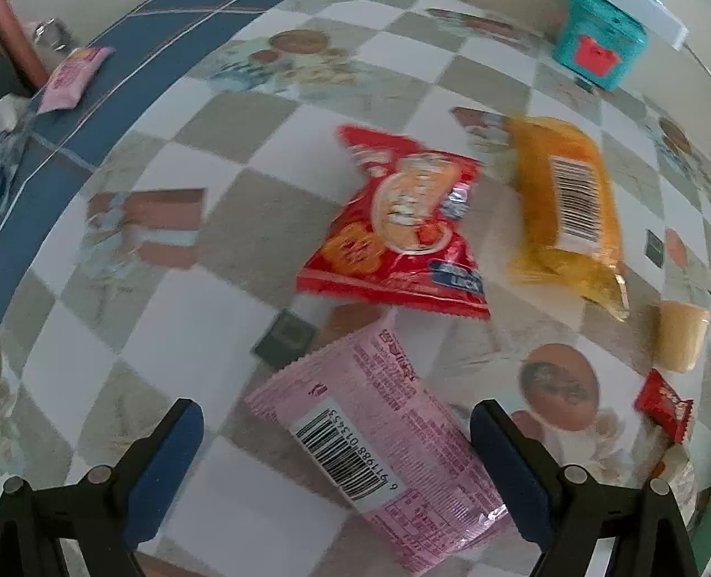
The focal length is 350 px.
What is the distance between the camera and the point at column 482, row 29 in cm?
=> Depth: 24.5 cm.
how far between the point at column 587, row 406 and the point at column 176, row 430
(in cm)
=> My estimate is 17.7 cm.
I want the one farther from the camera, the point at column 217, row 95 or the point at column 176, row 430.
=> It's the point at column 217, row 95.
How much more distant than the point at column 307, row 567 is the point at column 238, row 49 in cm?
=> That's about 11.1 cm.
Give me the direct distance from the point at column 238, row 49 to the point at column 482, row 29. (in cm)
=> They're about 22.5 cm apart.
